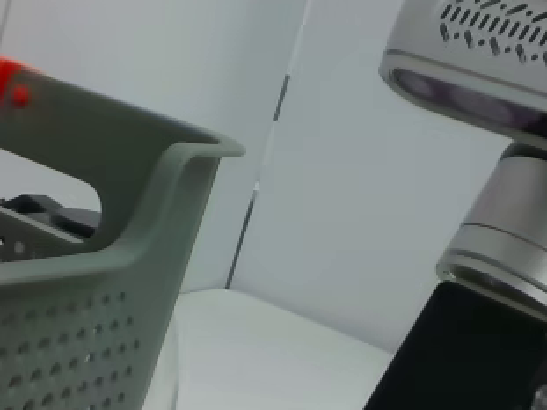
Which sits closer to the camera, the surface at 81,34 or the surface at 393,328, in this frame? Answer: the surface at 81,34
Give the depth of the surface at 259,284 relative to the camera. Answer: 1.003 meters
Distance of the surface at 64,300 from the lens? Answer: 0.319 meters
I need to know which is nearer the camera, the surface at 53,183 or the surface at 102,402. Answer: the surface at 102,402
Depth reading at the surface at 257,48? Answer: 0.920 meters
